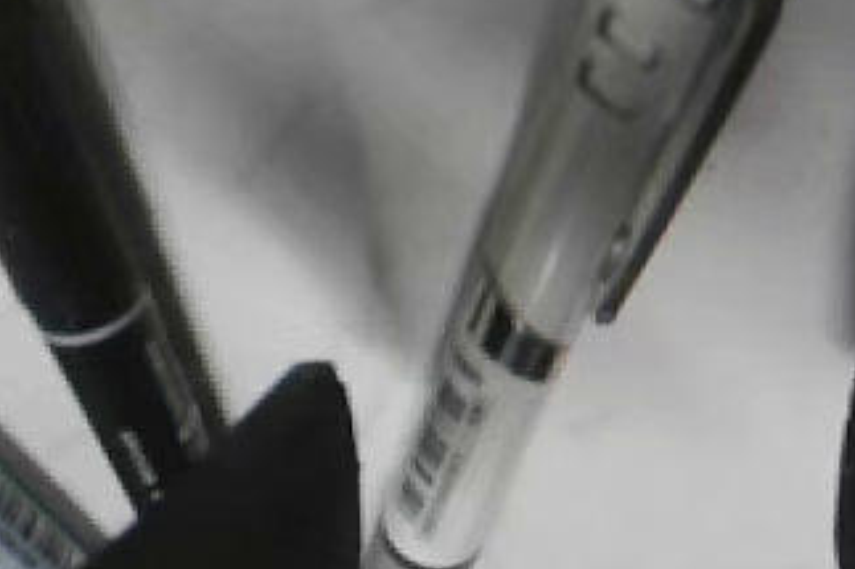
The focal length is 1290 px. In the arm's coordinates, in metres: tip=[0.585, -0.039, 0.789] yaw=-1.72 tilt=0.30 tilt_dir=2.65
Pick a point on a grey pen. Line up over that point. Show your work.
Grey pen: at (559, 236)
Where the gripper would land: (616, 338)
Offset right in the image ~ -0.004 m
Offset up in the image ~ 0.022 m
Image right, in the arm's axes = (cos(yaw), sin(yaw)) = (cos(-1.72), sin(-1.72)) = (-0.149, -0.989)
Image up, in the arm's axes = (-sin(yaw), cos(yaw)) = (0.989, -0.149)
Move = offset right * image right + offset up * image up = -0.004 * (-0.149, -0.989) + 0.022 * (0.989, -0.149) = (0.022, 0.001) m
New position = tip + move = (0.585, -0.039) + (0.022, 0.001) = (0.607, -0.038) m
Length of the move = sqrt(0.022**2 + 0.001**2) = 0.022 m
Lined up to begin with (within 0.02 m)? 0.022 >= 0.02, so no
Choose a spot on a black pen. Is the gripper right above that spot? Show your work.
Black pen: at (17, 131)
Where the gripper would land: (616, 338)
Offset right in the image ~ -0.050 m
Offset up in the image ~ 0.030 m
Image right, in the arm's axes = (cos(yaw), sin(yaw)) = (cos(-1.72), sin(-1.72)) = (-0.149, -0.989)
Image up, in the arm's axes = (-sin(yaw), cos(yaw)) = (0.989, -0.149)
Move = offset right * image right + offset up * image up = -0.050 * (-0.149, -0.989) + 0.030 * (0.989, -0.149) = (0.037, 0.045) m
New position = tip + move = (0.585, -0.039) + (0.037, 0.045) = (0.622, 0.006) m
Length of the move = sqrt(0.037**2 + 0.045**2) = 0.058 m
Lined up (within 0.02 m)? 0.058 >= 0.02, so no
